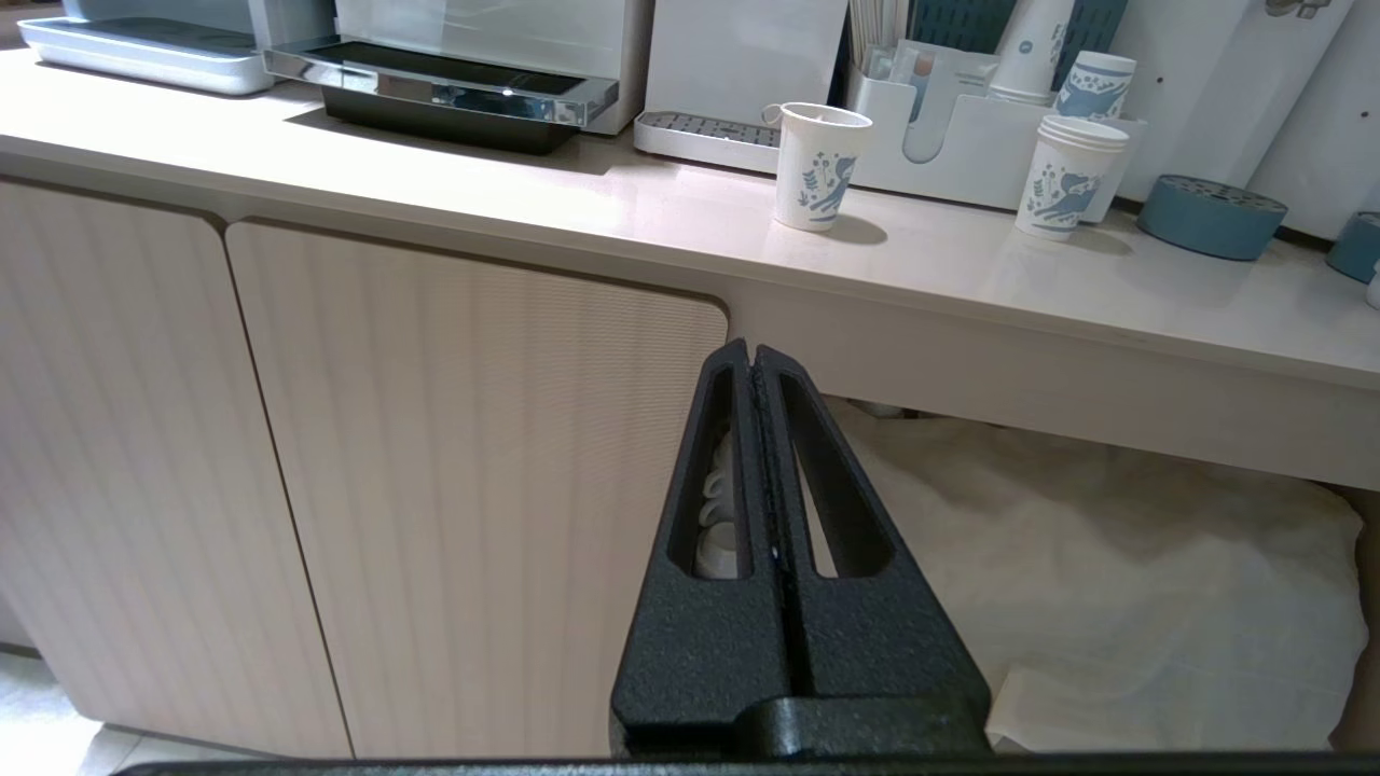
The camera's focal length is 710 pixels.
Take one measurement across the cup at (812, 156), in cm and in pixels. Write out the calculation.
Real span ~ 10.7 cm
Edges: (803, 228), (819, 104)
Span in the image = sqrt((819 - 803)**2 + (228 - 104)**2) = 125 px
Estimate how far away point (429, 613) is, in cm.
78.8
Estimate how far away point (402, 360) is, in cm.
60.3
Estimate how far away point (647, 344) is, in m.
0.565
